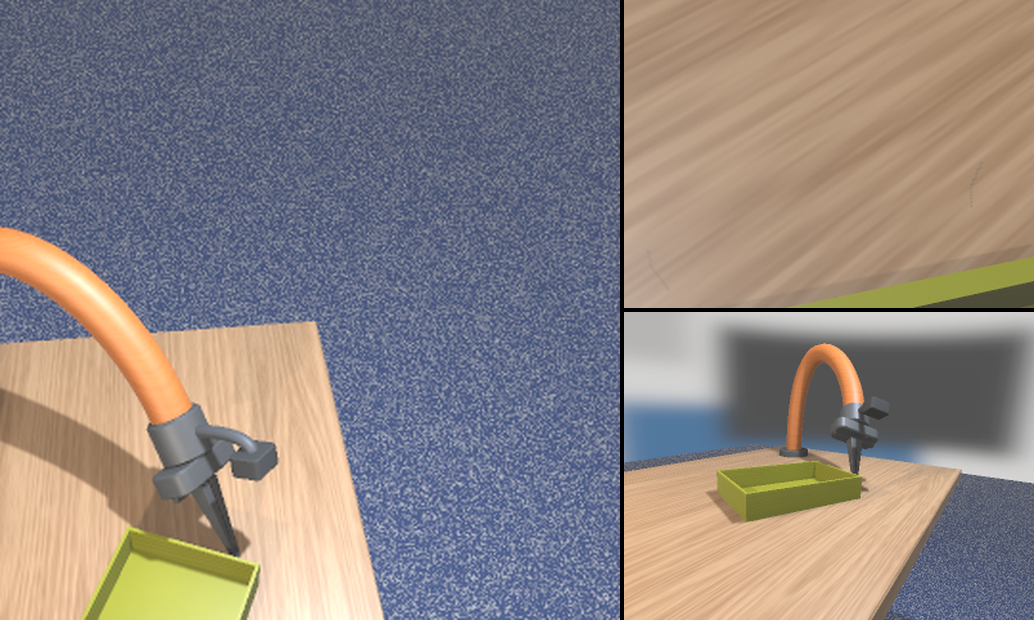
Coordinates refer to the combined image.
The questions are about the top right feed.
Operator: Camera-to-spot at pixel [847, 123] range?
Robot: about 179 mm
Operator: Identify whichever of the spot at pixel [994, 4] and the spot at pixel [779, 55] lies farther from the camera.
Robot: the spot at pixel [994, 4]
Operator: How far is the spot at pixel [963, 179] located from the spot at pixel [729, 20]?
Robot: about 65 mm
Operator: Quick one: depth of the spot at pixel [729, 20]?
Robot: about 179 mm
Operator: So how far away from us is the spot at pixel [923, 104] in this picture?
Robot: about 189 mm
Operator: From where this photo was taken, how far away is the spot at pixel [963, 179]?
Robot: about 185 mm
